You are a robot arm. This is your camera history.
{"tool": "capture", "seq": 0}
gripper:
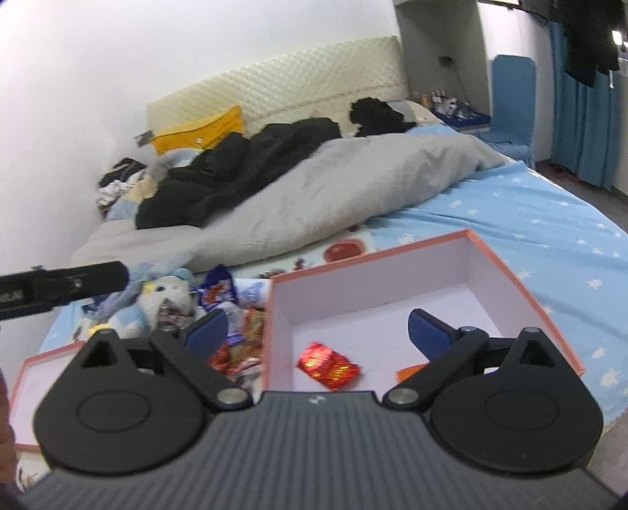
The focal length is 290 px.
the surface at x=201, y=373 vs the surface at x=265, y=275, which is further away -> surface at x=265, y=275
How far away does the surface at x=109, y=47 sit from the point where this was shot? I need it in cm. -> 135.8
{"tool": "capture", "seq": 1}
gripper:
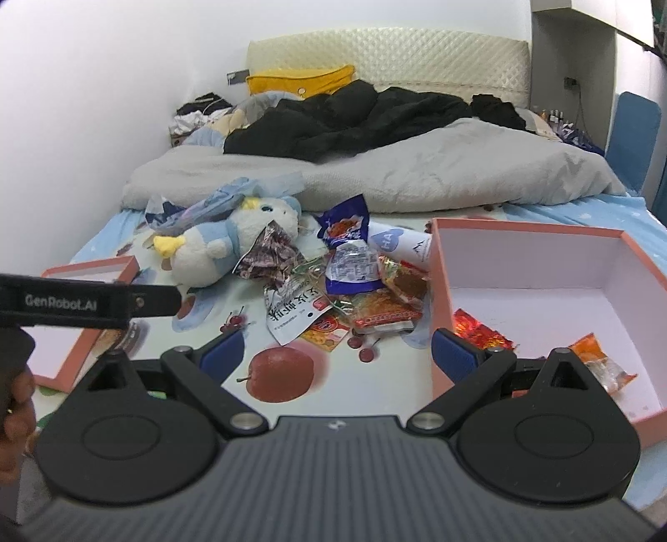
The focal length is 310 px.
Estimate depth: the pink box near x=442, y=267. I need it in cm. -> 30.6
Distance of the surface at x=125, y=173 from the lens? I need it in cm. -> 127.4
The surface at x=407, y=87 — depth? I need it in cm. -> 164.3
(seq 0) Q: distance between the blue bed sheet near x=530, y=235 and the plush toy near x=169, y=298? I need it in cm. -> 77.9
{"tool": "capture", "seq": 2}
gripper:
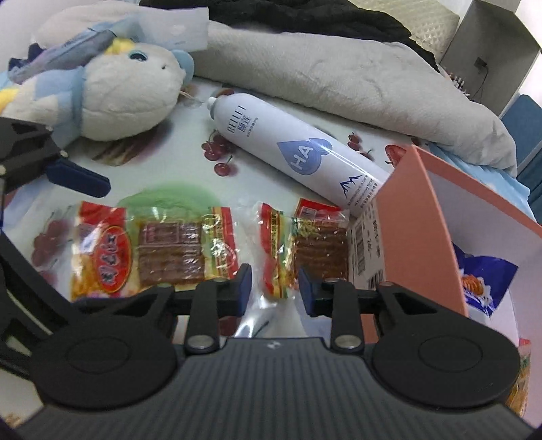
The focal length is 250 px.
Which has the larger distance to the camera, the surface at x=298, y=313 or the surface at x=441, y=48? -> surface at x=441, y=48
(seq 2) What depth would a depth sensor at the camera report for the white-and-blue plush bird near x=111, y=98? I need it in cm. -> 17.7
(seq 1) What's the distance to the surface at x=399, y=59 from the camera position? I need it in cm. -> 156.1
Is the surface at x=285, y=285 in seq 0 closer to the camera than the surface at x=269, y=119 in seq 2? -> no
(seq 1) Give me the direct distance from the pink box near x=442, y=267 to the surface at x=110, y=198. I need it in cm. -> 152.3
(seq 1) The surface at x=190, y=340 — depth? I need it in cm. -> 39.0
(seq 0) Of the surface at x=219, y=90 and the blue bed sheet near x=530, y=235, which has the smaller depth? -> blue bed sheet near x=530, y=235
